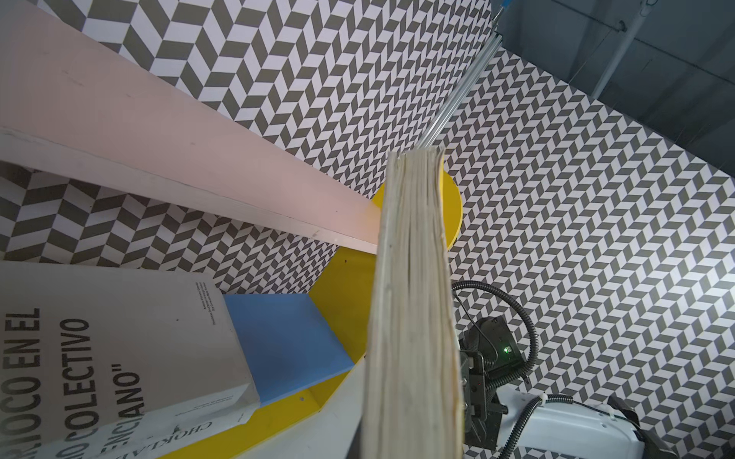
- distance camera to point column 579, row 349: 64.5 cm.
- depth at point column 490, row 38: 69.7 cm.
- depth to point column 537, row 215: 68.3 cm.
- dist point column 263, row 361 to point column 537, row 215: 69.9 cm.
- Euclidean distance point column 490, row 38 to point column 579, row 349: 79.7 cm.
- closer one (point column 652, row 271, point column 263, row 361): Point column 263, row 361.
- point column 521, row 236 z-depth: 69.6 cm.
